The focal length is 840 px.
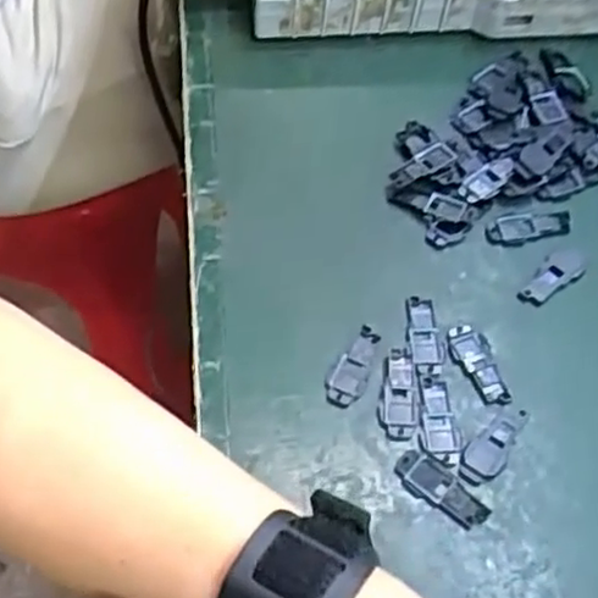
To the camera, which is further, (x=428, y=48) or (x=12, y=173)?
(x=12, y=173)

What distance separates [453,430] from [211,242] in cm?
14.2

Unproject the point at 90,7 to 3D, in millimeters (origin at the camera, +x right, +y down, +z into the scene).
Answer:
(-157, -215, 640)

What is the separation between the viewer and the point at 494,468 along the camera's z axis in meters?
0.35

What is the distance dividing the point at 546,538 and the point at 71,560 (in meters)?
0.19

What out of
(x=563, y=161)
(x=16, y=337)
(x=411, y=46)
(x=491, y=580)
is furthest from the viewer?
(x=411, y=46)

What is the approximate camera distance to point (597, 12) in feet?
1.59

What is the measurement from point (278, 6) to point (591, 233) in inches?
7.69

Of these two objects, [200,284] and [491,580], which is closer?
[491,580]

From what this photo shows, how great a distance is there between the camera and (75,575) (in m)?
0.27

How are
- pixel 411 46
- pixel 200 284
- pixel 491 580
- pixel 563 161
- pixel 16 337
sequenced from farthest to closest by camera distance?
pixel 411 46
pixel 563 161
pixel 200 284
pixel 491 580
pixel 16 337

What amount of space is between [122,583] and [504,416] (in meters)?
0.18

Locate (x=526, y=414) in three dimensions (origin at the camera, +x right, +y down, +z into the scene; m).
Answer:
(0.095, 0.050, 0.367)

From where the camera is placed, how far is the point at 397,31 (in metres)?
0.48

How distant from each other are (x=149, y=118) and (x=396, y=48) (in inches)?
9.30

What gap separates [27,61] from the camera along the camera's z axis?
62.6 centimetres

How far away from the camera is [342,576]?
239 mm

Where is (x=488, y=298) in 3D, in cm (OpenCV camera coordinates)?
(8.5, 0.1, 39.8)

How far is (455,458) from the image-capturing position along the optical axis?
1.157 feet

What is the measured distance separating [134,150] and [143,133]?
0.02 meters

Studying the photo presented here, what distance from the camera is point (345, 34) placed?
1.579ft

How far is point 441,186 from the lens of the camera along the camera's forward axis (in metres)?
0.43

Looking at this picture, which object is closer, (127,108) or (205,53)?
(205,53)
